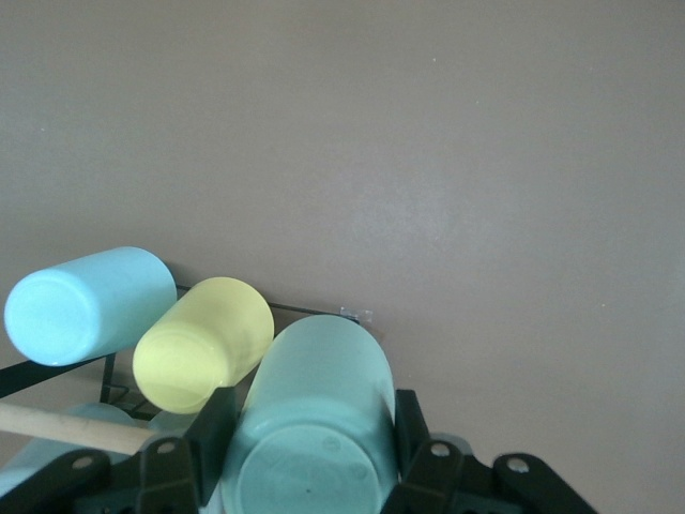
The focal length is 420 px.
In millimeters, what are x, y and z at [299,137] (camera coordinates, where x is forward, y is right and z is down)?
(394, -44, -115)

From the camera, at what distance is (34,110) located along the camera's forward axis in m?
0.393

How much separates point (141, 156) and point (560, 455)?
49.7 centimetres

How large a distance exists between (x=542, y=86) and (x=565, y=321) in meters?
0.227

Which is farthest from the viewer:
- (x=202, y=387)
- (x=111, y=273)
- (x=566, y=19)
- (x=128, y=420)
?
(x=566, y=19)

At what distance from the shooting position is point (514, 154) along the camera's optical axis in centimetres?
39.4

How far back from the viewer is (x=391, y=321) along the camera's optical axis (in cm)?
39.7

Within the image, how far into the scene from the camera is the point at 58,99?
1.289 feet

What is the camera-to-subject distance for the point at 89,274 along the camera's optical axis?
9.86 inches

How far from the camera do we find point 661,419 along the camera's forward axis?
1.307 feet

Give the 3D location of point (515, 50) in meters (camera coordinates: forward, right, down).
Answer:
(0.392, 0.163, -0.199)

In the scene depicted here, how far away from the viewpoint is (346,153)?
0.394 meters

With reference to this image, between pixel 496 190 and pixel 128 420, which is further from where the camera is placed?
pixel 496 190

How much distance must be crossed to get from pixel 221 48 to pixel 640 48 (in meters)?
0.400

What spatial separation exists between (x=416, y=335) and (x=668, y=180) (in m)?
0.284

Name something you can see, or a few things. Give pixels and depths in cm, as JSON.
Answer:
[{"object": "mint cup", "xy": [317, 422], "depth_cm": 12.1}]

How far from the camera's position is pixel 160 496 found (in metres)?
0.089

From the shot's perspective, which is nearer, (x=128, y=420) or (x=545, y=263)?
(x=128, y=420)
